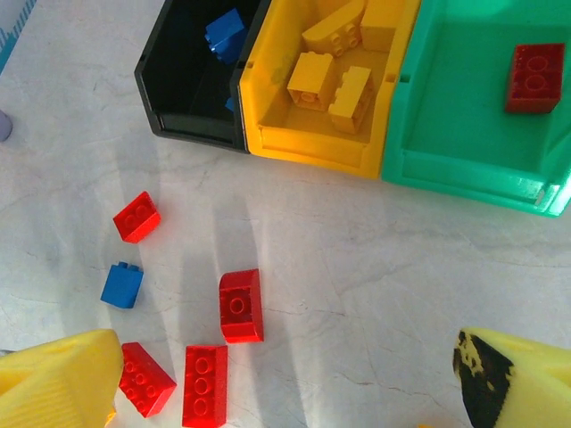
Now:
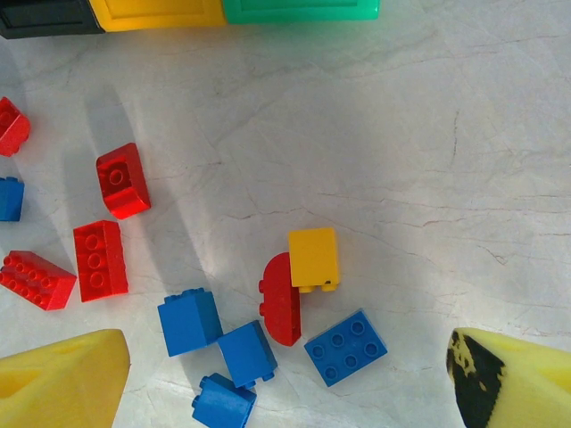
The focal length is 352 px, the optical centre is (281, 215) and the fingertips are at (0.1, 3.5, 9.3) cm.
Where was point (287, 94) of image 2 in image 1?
[429, 260]
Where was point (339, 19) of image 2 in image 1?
[513, 208]
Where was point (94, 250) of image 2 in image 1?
[202, 374]
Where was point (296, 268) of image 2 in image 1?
out of view
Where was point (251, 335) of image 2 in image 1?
out of view
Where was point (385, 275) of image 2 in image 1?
out of view
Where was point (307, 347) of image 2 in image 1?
out of view
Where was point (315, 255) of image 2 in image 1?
out of view
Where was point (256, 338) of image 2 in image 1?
out of view
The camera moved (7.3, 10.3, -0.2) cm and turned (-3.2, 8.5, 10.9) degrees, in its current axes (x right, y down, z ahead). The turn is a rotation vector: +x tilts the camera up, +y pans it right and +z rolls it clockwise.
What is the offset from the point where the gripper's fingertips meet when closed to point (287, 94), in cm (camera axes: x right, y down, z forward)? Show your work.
Match in image 1: (429, 260)
Lens distortion: small
Corrected for the turn = (429, 260) rotated by (3.2, -8.5, -10.9) degrees = (374, 216)
Disparity in y = 216 - 94 = 122 px
Pixels from centre = 216 - 215 = 1 px
Depth = (focal length * move down - pixels from centre * move ahead) / disparity = (352 * 10.3 - 1 * (-0.2)) / 122 = (3625.6 - (-0.2)) / 122 = 3625.8 / 122 = 29.7 cm
Right of the camera = (x - centre x) * depth / focal length = (287 - 281) * 29.7 / 352 = 0.5 cm
Down from the camera = (y - centre y) * depth / focal length = (94 - 215) * 29.7 / 352 = -10.2 cm
From the fingertips = (right, down, depth) - fingertips = (0.5, -10.2, 29.7) - (0.1, 3.5, 9.3) = (0.4, -13.7, 20.4) cm
Would closing now pinch that exact spot? no
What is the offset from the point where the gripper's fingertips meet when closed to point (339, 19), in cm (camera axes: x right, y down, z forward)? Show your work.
Match in image 1: (513, 208)
Lens distortion: small
Corrected for the turn = (513, 208) rotated by (3.2, -8.5, -10.9) degrees = (439, 154)
Disparity in y = 154 - 19 = 135 px
Pixels from centre = 154 - 215 = -61 px
Depth = (focal length * move down - pixels from centre * move ahead) / disparity = (352 * 10.3 - (-61) * (-0.2)) / 135 = (3625.6 - 12.2) / 135 = 3613.4 / 135 = 26.8 cm
Right of the camera: about 4.5 cm
Down from the camera: about -15.1 cm
From the fingertips = (right, down, depth) - fingertips = (4.5, -15.1, 26.8) - (0.1, 3.5, 9.3) = (4.4, -18.6, 17.5) cm
Would closing now pinch that exact spot? no
